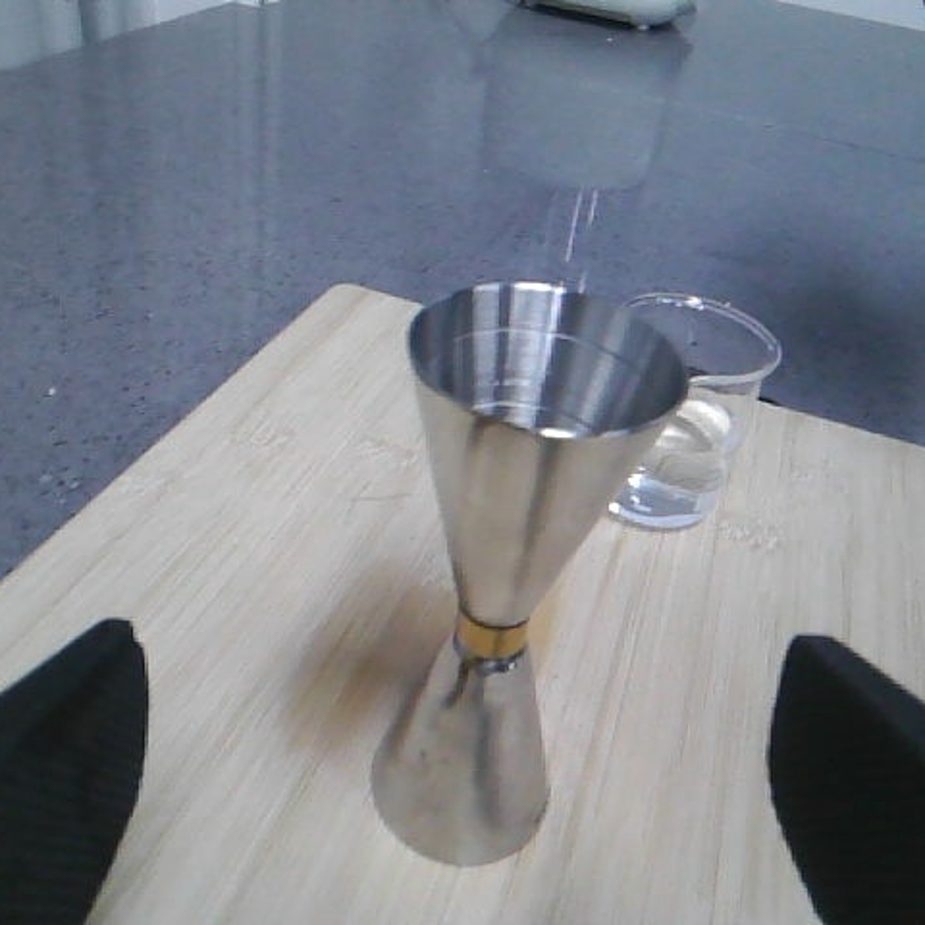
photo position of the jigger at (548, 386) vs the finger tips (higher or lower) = higher
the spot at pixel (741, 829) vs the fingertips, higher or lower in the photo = lower
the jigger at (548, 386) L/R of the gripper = right
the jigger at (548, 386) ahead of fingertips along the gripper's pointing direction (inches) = 2.7
